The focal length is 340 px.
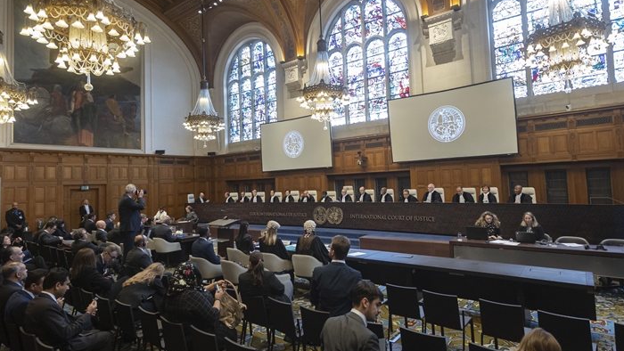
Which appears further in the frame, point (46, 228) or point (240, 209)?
point (240, 209)

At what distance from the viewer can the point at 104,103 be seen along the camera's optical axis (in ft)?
45.9

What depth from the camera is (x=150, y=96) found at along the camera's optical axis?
1532cm

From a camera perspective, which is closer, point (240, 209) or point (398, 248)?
point (398, 248)

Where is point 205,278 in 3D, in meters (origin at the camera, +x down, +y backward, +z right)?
(1.60, -5.52, -1.65)

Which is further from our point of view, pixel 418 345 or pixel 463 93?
pixel 463 93

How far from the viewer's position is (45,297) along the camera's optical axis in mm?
2904

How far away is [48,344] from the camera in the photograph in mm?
2886

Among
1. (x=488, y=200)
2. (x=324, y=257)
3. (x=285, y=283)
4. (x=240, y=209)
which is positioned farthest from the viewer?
(x=240, y=209)

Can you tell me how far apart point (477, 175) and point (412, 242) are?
443 cm

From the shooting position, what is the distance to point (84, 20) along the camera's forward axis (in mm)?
4452

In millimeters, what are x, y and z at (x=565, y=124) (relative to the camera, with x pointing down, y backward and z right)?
(-1330, -8545, 6592)

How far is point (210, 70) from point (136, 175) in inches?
239

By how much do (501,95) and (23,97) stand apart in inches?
444

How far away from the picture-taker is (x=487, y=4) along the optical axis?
9750 millimetres

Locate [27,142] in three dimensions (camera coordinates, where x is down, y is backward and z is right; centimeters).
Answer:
(-116, -1217, -970)

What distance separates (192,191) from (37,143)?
604 cm

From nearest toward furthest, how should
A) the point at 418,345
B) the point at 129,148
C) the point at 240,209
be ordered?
the point at 418,345 < the point at 240,209 < the point at 129,148

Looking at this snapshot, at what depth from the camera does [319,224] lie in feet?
32.5

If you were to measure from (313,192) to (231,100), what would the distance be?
279 inches

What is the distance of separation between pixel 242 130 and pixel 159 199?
475 cm

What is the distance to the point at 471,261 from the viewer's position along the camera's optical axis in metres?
4.36

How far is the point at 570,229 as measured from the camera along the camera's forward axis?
609cm
